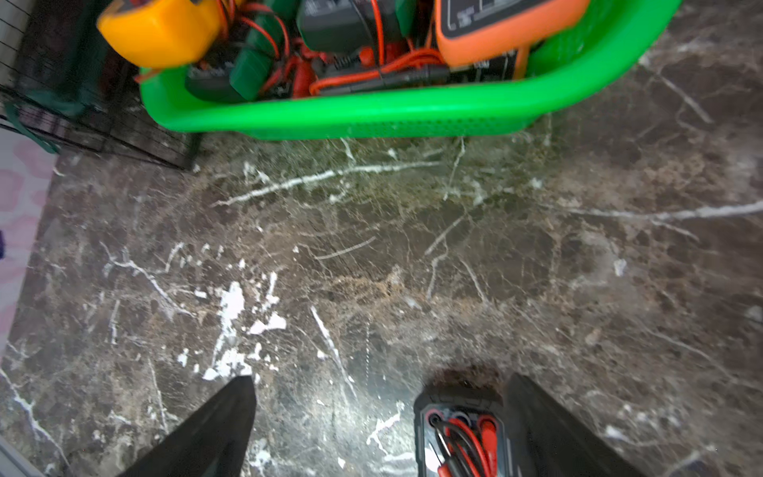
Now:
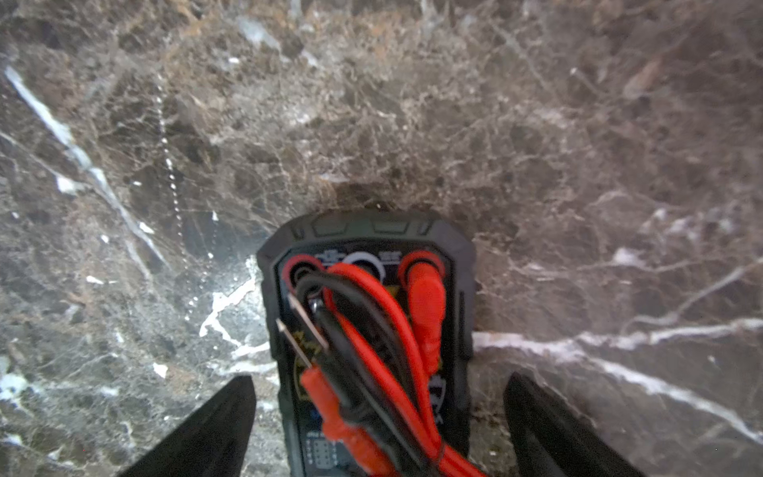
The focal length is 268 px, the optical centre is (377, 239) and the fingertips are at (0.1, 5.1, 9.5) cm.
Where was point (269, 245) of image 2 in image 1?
[418, 401]
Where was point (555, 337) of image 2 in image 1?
out of view
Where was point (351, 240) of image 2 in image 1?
[456, 406]
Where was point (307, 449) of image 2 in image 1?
out of view
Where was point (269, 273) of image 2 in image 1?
[419, 416]
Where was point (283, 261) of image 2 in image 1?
[426, 411]
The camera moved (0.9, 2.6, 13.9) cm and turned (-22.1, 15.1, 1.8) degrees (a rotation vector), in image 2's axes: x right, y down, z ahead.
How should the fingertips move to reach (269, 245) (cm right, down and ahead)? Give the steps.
In image 1: (418, 401)
Lens distortion: small
Corrected for the turn = (418, 401) rotated by (22.1, -15.1, -1.8) degrees = (348, 281)
Disparity in x = 348 - 269 = 79 px
Pixels from centre = 348 - 377 = -29 px
Depth = (focal length * move right - pixels from centre * move ahead) / disparity = (268 * 0.9 - (-29) * 13.9) / 79 = (241.2 - (-403.1)) / 79 = 644.3 / 79 = 8.2 cm
Right of the camera = (x - centre x) * depth / focal length = (269 - 377) * 8.2 / 268 = -3.3 cm
Down from the camera = (y - centre y) * depth / focal length = (245 - 239) * 8.2 / 268 = 0.2 cm
From the fingertips = (right, down, depth) - fingertips = (-3.3, 0.2, 8.2) - (0.1, 5.1, 9.5) = (-3.4, -4.9, -1.3) cm
Between the fingers? no
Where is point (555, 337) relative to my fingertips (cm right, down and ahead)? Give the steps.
In image 1: out of view, so can't triangulate
Depth ≈ 10.8 cm
Right of the camera ≈ 7.2 cm
Down from the camera ≈ 3.7 cm
From the fingertips = (right, down, depth) - fingertips = (7.2, 3.7, 10.8) - (0.1, 5.1, 9.5) = (7.1, -1.4, 1.3) cm
Between the fingers? no
